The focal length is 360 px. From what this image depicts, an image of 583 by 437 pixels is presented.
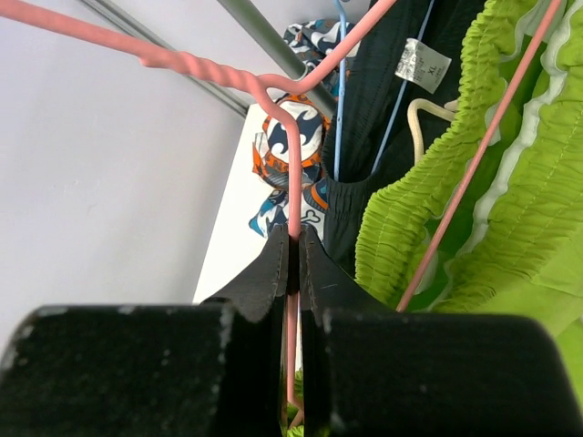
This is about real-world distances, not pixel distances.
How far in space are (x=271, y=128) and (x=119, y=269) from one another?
0.48 m

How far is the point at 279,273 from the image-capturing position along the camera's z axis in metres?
0.10

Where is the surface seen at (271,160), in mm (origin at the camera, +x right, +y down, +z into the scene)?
(-46, -83, 599)

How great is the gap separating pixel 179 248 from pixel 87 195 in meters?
0.25

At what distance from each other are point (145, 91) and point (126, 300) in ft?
1.58

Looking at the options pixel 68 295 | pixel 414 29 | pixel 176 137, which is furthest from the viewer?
pixel 176 137

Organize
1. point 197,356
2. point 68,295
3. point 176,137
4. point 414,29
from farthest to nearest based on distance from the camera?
1. point 176,137
2. point 68,295
3. point 414,29
4. point 197,356

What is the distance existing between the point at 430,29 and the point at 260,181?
650 millimetres

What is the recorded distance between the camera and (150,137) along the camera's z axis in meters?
0.82

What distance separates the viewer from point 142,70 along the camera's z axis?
2.638ft

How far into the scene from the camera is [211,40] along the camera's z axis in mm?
709

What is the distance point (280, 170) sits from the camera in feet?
1.98

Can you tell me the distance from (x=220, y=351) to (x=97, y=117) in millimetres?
837

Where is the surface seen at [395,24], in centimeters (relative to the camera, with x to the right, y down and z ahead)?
(8.9, -16.8, 32.0)

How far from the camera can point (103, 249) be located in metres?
0.75

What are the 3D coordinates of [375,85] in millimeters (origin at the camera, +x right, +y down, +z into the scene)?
(71, -114, 323)

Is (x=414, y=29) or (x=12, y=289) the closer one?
(x=414, y=29)

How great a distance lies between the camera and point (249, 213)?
908mm

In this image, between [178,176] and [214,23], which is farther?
[178,176]

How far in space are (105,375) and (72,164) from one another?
2.632 feet

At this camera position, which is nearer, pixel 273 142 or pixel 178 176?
pixel 273 142

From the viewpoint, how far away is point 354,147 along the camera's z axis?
33.0 centimetres

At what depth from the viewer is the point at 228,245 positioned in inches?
35.99
